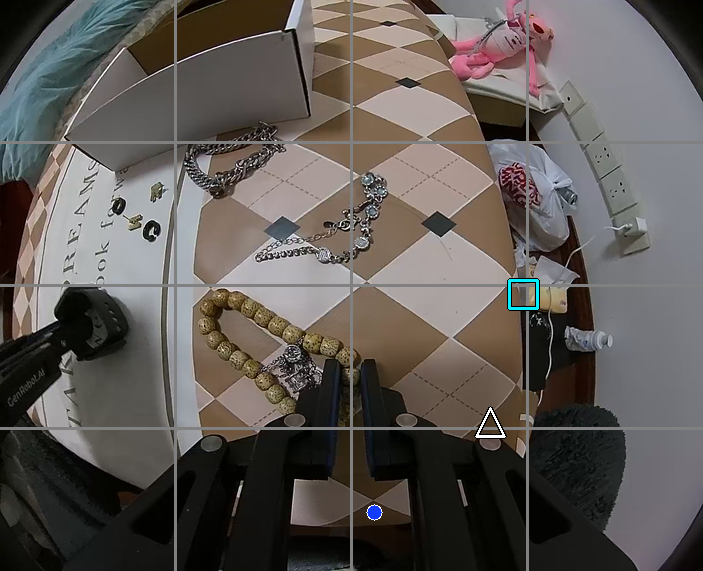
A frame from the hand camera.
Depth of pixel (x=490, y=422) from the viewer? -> 0.124 m.
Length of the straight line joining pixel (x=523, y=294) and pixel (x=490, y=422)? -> 0.499 m.
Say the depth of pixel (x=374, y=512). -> 0.119 m.
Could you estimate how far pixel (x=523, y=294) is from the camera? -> 0.511 m.
